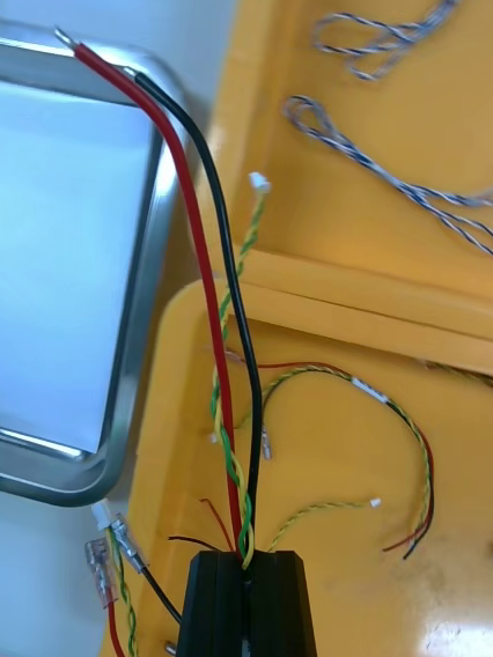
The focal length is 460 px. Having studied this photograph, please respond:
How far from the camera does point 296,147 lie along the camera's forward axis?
26.0 cm

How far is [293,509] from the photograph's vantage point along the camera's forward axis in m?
0.284

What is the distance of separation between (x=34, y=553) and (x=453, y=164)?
364mm

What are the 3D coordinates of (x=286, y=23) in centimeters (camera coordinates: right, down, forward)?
(2.2, -16.5, 24.9)

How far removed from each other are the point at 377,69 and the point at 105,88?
0.495 feet

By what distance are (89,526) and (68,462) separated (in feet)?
0.175

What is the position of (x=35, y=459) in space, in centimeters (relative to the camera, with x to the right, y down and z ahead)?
(-13.3, 8.3, 28.5)

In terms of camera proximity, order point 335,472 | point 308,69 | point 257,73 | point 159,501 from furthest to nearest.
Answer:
point 335,472, point 308,69, point 159,501, point 257,73

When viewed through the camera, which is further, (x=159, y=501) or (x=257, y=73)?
(x=159, y=501)

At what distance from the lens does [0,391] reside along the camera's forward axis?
294 millimetres

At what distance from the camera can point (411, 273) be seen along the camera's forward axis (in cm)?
26.2

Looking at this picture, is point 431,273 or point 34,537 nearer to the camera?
point 431,273

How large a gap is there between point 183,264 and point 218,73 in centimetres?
10.9

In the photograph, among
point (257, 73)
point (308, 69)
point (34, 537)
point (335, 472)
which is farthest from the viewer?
point (34, 537)

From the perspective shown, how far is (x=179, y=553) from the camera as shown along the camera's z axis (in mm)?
295

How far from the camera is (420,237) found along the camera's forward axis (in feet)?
0.850

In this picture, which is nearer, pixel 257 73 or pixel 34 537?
pixel 257 73

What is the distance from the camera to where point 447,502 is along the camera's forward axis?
0.274m

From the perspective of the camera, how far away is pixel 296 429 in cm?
27.8

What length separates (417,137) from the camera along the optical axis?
25.3cm

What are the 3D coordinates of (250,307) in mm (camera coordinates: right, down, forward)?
(2, -10, 208)

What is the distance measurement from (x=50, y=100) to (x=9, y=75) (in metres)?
0.026

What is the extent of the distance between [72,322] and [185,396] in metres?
0.108
